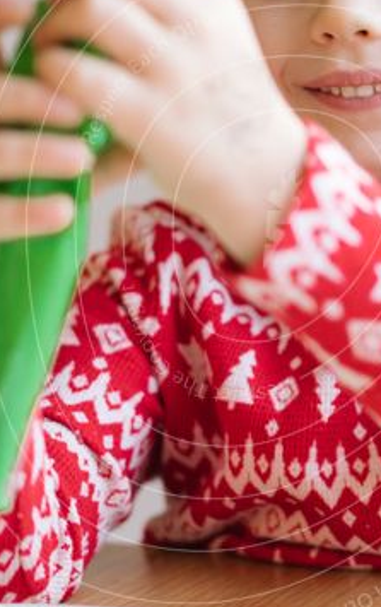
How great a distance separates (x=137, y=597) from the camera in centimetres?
51

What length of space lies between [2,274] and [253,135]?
0.07 metres

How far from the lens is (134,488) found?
0.62 metres

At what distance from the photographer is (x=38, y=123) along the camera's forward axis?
367mm

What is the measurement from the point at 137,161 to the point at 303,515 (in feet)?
0.76

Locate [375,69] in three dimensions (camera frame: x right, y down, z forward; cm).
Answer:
(7, -9, 60)

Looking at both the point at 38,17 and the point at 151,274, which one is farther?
the point at 151,274

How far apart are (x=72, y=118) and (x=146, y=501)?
25.1 inches

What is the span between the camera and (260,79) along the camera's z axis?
1.21ft

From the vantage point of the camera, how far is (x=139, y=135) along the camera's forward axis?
360 mm

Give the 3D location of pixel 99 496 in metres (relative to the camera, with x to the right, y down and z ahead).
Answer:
(-0.03, 0.07, 0.58)

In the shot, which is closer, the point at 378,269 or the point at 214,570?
the point at 378,269

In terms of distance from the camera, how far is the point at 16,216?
0.37 m

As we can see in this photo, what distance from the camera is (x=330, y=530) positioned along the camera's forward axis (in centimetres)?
59

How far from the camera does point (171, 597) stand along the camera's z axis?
0.50 meters

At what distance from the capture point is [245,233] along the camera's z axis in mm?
377

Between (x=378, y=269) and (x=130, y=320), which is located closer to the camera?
(x=378, y=269)

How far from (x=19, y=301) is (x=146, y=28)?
0.08 meters

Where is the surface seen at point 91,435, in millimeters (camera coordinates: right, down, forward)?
(-38, 50, 587)

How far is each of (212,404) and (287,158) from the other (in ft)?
0.84

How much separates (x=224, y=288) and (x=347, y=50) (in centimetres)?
11
